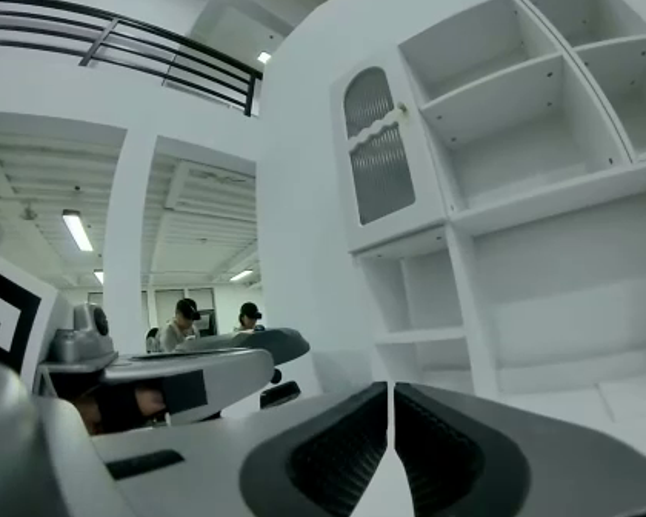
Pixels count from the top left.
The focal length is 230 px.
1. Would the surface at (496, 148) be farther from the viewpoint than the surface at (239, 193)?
No.
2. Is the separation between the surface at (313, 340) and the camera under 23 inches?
No.
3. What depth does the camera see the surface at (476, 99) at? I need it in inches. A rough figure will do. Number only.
17
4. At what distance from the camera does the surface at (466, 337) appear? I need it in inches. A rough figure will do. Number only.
16
